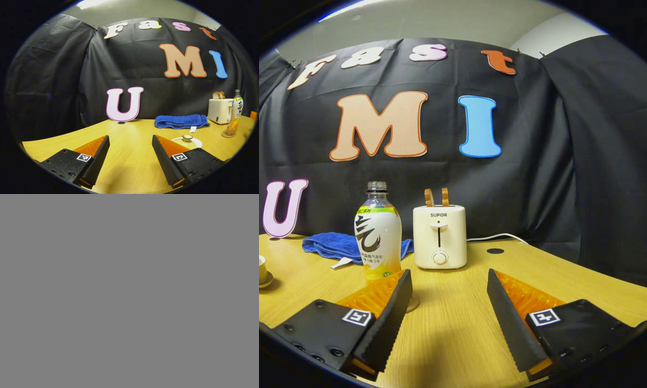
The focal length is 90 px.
(1) What depth would a depth sensor at the camera report for the teacup at (187, 140) in mm?
Solution: 229
(2) The teacup at (187, 140) to the surface at (171, 48), how far in mm?
Solution: 691
(3) Is the surface at (137, 83) further back in the scene than the table at (125, 140)?
Solution: Yep.
(4) Check if the surface at (157, 44) is closer to camera than the surface at (113, 134).
Solution: Nope.
(5) Distance of the surface at (128, 72) from the lens in mm?
Solution: 673
(6) What's the camera depth reading for the surface at (91, 74) in mm?
Solution: 659
(7) Depth of the surface at (168, 74) from the viewer in mm?
Solution: 558
(8) If I'm looking through this camera, how far away is the surface at (171, 48) in mm?
Solution: 520
